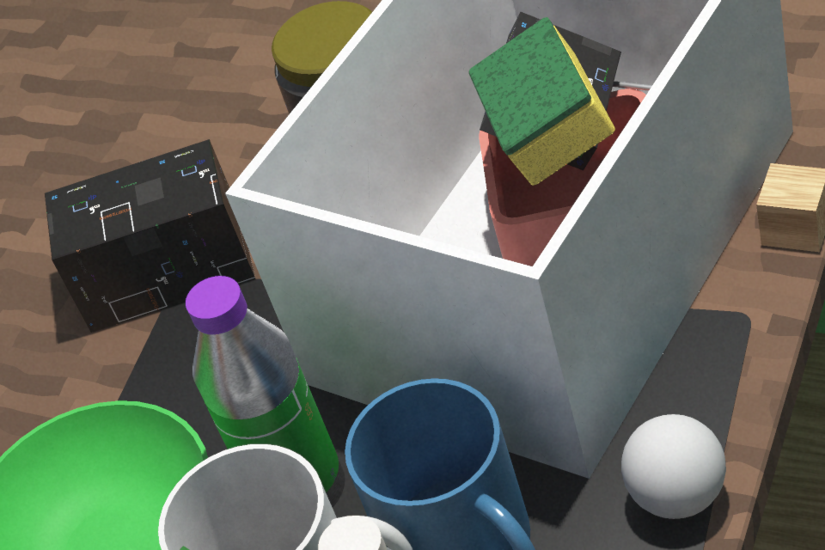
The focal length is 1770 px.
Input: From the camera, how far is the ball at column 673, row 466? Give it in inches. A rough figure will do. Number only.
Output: 37
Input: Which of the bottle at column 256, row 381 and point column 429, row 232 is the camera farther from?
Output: point column 429, row 232
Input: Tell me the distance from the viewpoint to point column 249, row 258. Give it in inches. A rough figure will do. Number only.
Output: 47
